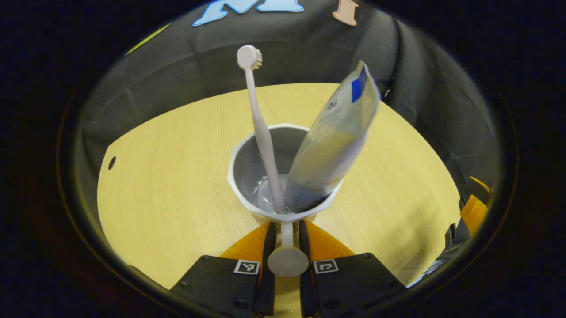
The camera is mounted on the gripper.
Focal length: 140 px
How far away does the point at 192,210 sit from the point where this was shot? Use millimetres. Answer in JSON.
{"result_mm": 160}
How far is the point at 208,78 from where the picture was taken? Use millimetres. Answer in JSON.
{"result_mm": 361}
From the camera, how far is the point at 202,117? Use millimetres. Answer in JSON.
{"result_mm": 278}
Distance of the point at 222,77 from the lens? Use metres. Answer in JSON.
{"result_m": 0.38}
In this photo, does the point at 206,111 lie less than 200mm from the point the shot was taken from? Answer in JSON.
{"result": false}
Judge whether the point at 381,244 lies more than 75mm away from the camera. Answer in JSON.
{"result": true}
